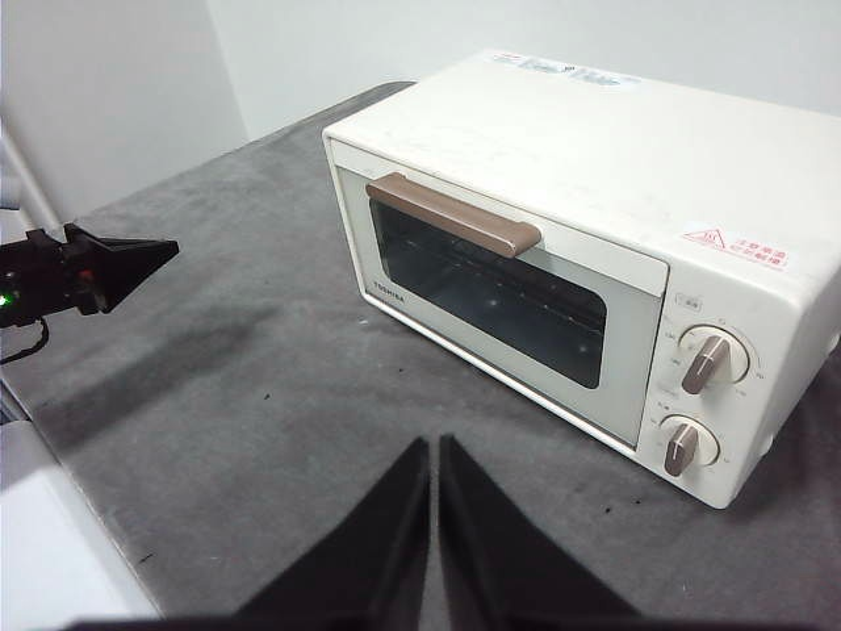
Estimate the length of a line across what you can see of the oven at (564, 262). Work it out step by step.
Physical size ≈ 26.2 cm
Edge pixels: (497, 376), (671, 86)
Size in pixels = √((671 − 497)² + (376 − 86)²) = 338 px
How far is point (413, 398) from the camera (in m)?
0.516
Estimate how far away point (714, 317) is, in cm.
30.5
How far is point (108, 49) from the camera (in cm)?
133.3
